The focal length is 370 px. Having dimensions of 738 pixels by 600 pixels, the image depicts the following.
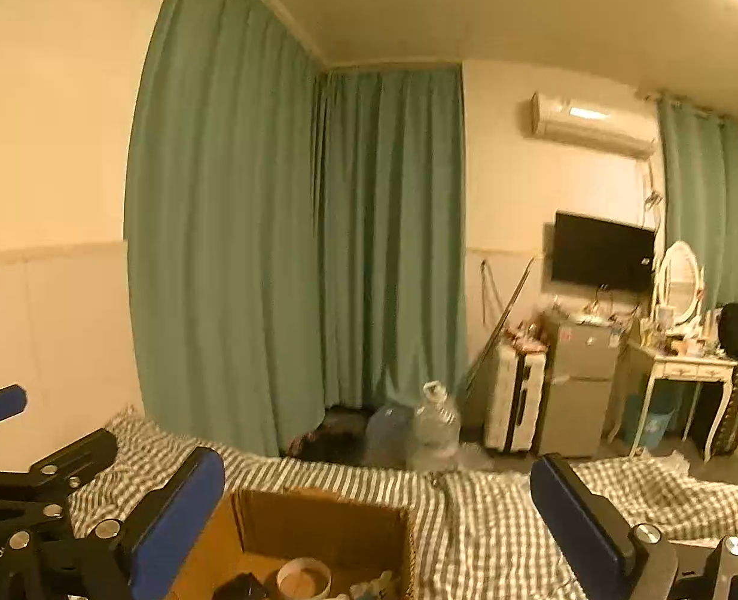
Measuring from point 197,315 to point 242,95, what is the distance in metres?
0.994

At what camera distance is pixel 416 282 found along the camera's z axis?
2339mm

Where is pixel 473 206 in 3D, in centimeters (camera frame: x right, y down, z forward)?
(66.0, -60.6, 224.3)

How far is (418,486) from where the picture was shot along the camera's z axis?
0.703 meters

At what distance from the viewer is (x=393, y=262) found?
2359 mm

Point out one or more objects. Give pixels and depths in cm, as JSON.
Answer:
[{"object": "checked bedspread", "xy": [499, 554], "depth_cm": 45.2}]

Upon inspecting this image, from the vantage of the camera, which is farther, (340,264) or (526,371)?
(340,264)

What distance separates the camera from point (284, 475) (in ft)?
2.343

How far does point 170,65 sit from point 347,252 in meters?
1.708

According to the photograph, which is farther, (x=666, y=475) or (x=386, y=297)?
(x=386, y=297)

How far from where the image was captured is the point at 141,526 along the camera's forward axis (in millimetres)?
61

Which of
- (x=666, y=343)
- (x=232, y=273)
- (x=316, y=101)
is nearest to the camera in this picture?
(x=232, y=273)

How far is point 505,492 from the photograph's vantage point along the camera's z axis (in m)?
0.607

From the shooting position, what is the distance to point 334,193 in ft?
7.994

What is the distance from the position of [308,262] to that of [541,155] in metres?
1.662

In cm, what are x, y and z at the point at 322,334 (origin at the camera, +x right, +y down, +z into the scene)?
(-32.2, 23.5, 251.5)

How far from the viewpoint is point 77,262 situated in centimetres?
69.4

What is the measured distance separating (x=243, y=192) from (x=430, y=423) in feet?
4.655
